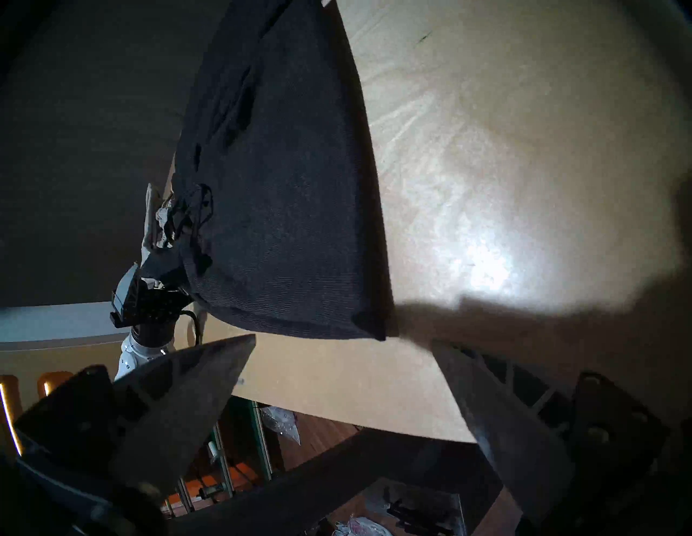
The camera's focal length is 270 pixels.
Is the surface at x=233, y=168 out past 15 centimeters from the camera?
yes
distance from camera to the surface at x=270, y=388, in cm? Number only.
26.0
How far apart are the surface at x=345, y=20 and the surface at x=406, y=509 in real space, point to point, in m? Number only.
0.942
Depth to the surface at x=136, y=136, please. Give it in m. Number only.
1.081
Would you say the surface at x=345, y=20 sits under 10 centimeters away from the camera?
no
